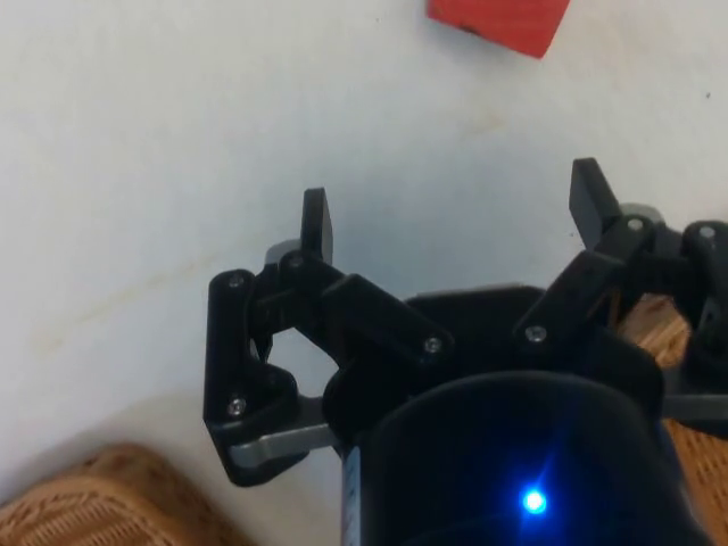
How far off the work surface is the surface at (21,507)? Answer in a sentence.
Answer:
Its height is 6.0 centimetres.
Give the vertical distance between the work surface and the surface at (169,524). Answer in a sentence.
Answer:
It's 5.9 centimetres up.
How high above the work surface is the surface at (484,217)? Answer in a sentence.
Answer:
Its height is 0.0 centimetres.
